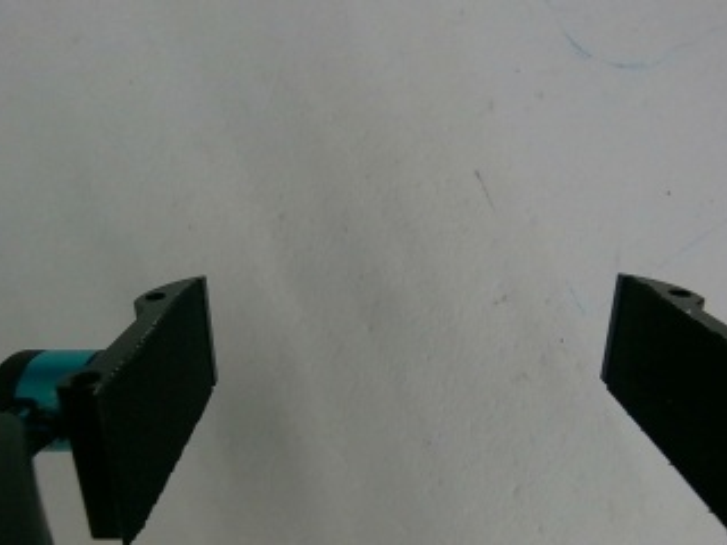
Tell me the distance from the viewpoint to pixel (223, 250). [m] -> ~0.151 meters
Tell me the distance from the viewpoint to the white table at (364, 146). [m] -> ~0.167 meters
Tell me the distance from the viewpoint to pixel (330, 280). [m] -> ~0.159 meters
